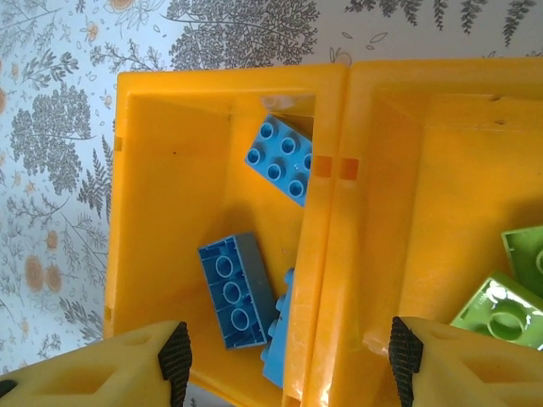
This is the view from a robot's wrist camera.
the point at (424, 13) camera range ... 17 cm
proximity winner the point at (436, 212) vs the point at (541, 292) ... The point at (541, 292)
3D distance between the point at (424, 13) and the point at (182, 151) ... 15 cm
the point at (518, 282) depth value ... 15 cm
